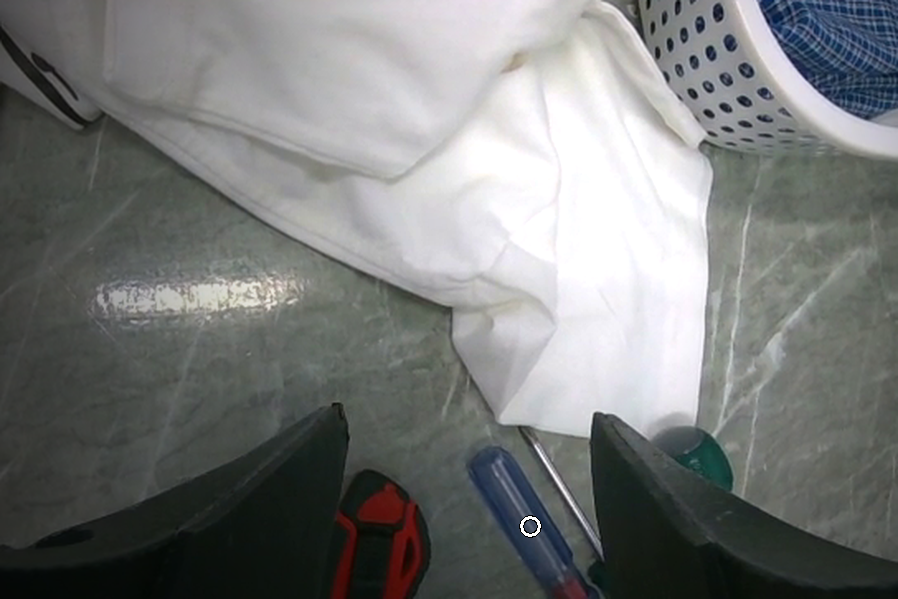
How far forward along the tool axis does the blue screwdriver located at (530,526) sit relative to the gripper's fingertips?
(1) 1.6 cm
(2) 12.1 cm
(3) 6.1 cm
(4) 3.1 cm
4
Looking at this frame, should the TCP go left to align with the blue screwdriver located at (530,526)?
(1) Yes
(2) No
2
